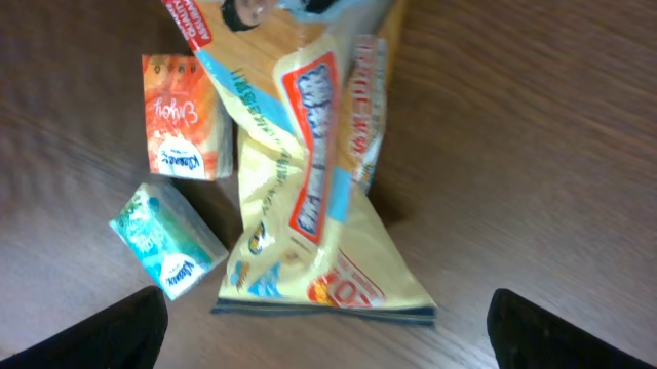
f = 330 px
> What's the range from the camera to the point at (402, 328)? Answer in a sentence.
Along the camera's viewing axis, the point at (402, 328) is 22.2 cm out.
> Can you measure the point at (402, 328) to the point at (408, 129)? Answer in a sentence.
The distance from the point at (402, 328) to the point at (408, 129) is 13.1 cm.
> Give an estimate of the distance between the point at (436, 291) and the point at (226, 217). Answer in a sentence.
The point at (436, 291) and the point at (226, 217) are 15.3 cm apart.
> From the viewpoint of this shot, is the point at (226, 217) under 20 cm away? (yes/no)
No
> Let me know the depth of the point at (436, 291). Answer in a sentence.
The camera sees the point at (436, 291) at a depth of 21.0 cm.
